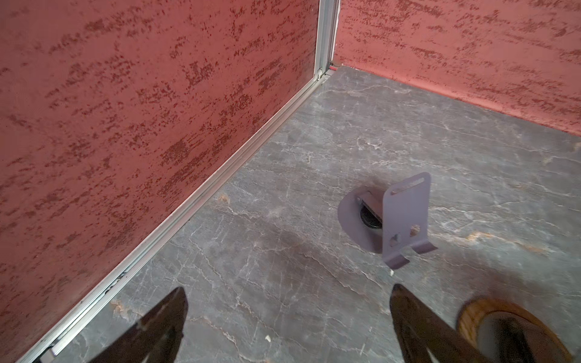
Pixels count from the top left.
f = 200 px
Depth reading at pixel 372,334?
Answer:
About 7.7 inches.
Compared with pixel 299,113, is pixel 281,332 closer to the camera?
Answer:
Yes.
the depth at pixel 203,49?
Answer:
It's 10.1 inches away.
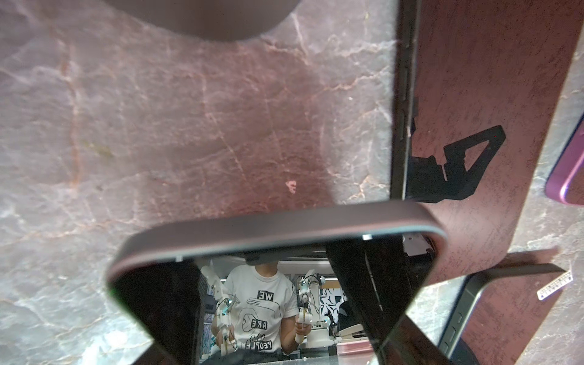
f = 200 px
Depth reading at pixel 479,338?
Answer:
About 5.6 inches.
Compared with pixel 415,166, is pixel 68,122 closer to the camera?
Answer:
Yes.
the depth at pixel 199,121?
Answer:
It's 2.8 inches away.
